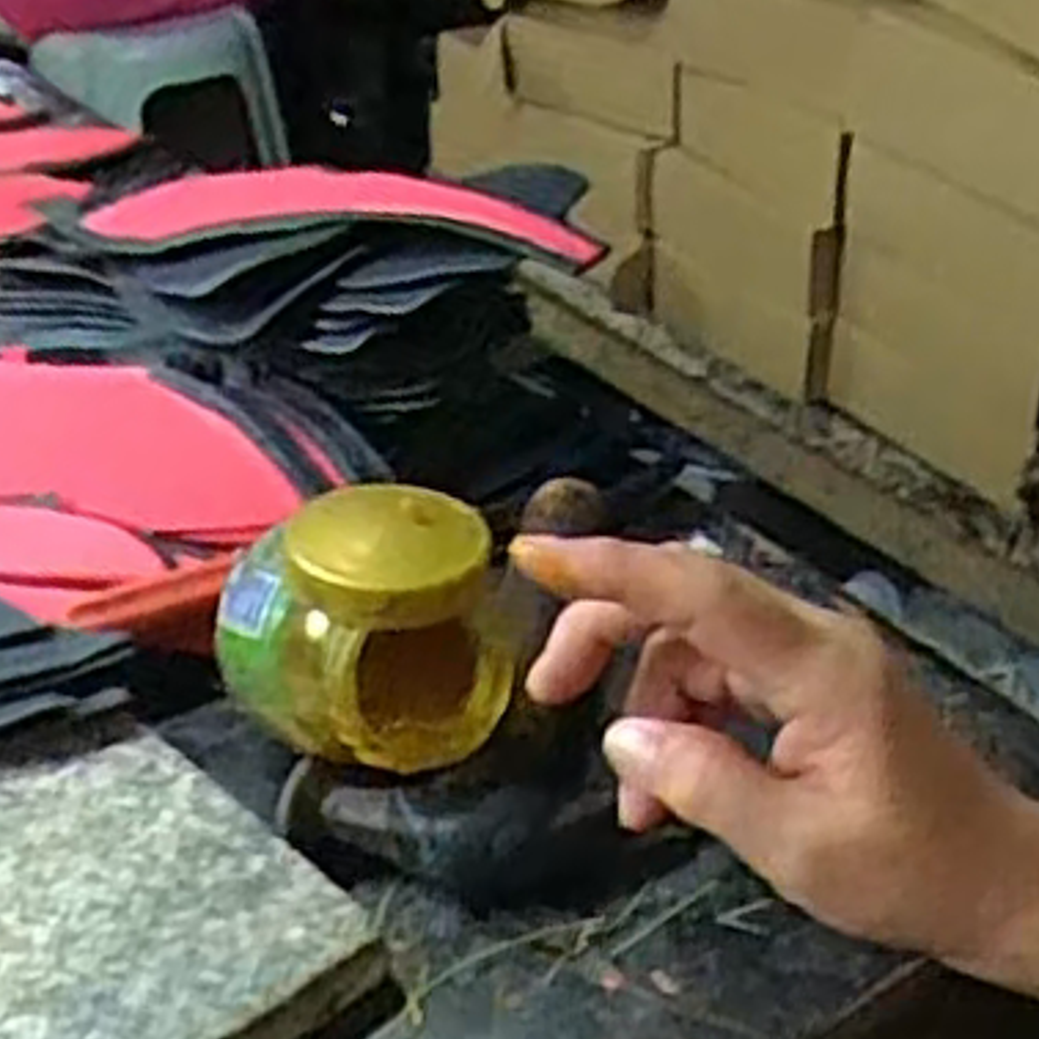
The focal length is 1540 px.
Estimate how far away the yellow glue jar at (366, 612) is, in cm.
42.6
